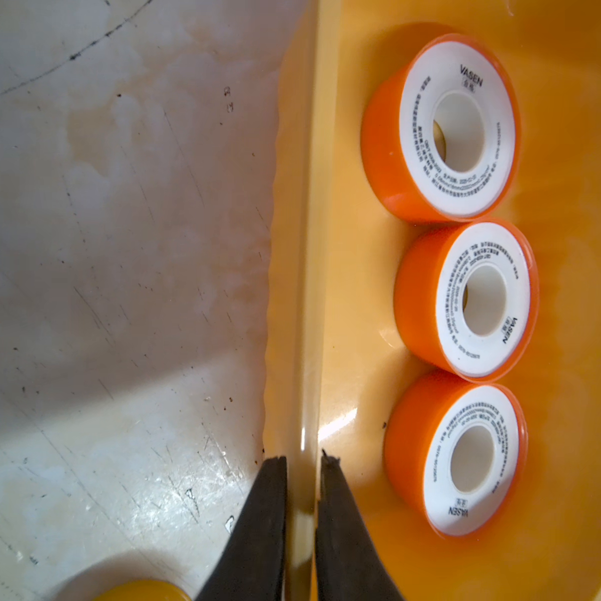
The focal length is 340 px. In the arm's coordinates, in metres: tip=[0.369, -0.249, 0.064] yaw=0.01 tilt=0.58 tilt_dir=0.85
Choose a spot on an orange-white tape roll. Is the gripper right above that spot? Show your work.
Orange-white tape roll: at (454, 76)
Where the gripper would land: (248, 415)
Error right in the picture ~ 0.080 m
Error up in the picture ~ 0.130 m
Picture right, in the arm's axes = (cos(yaw), sin(yaw)) = (cos(0.01), sin(0.01)) = (1.000, 0.010)
Picture up, in the arm's axes = (-sin(yaw), cos(yaw)) = (-0.010, 1.000)
Move = error right * picture right + error up * picture up = 0.080 * (1.000, 0.010) + 0.130 * (-0.010, 1.000) = (0.079, 0.131) m
Goal = tip + move = (0.369, -0.249) + (0.079, 0.131) = (0.448, -0.118) m
Distance to move = sqrt(0.079**2 + 0.131**2) = 0.153 m
Lined up (within 0.02 m)? 0.153 >= 0.02, so no
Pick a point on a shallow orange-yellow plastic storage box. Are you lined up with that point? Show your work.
Shallow orange-yellow plastic storage box: at (587, 59)
Where the gripper would land: (248, 415)
Error right in the picture ~ 0.144 m
Error up in the picture ~ 0.143 m
Picture right, in the arm's axes = (cos(yaw), sin(yaw)) = (cos(0.01), sin(0.01)) = (1.000, 0.010)
Picture up, in the arm's axes = (-sin(yaw), cos(yaw)) = (-0.010, 1.000)
Move = error right * picture right + error up * picture up = 0.144 * (1.000, 0.010) + 0.143 * (-0.010, 1.000) = (0.143, 0.144) m
Goal = tip + move = (0.369, -0.249) + (0.143, 0.144) = (0.512, -0.105) m
Distance to move = sqrt(0.143**2 + 0.144**2) = 0.203 m
Lined up (within 0.02 m)? 0.203 >= 0.02, so no
